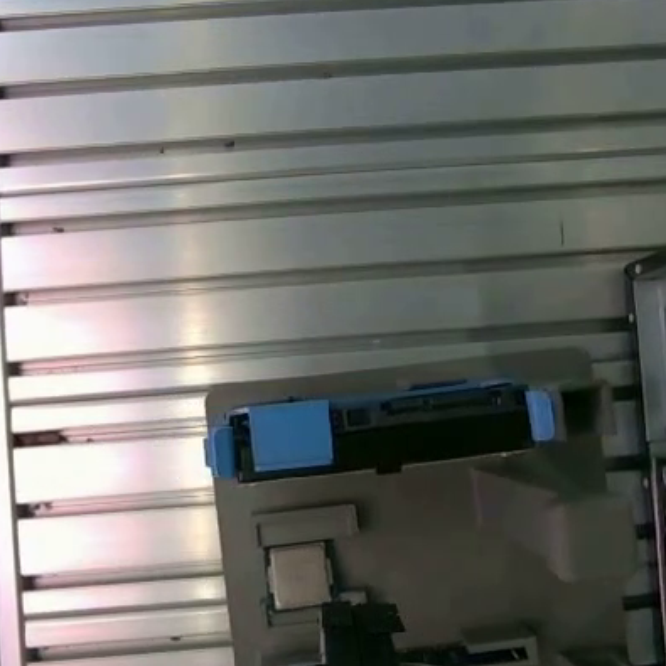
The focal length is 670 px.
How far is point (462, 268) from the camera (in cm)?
38.5
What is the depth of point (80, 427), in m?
0.38
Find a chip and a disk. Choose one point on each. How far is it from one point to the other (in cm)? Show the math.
Chip: pixel (297, 575), depth: about 35.7 cm
Disk: pixel (375, 430), depth: about 22.3 cm
Offset across the image: about 9.3 cm
Depth offset = 35.7 - 22.3 = 13.4 cm
Total distance = sqrt(offset across the image^2 + depth offset^2) = sqrt(9.3^2 + 13.4^2) = 16.3 cm
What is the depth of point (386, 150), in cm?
38.7
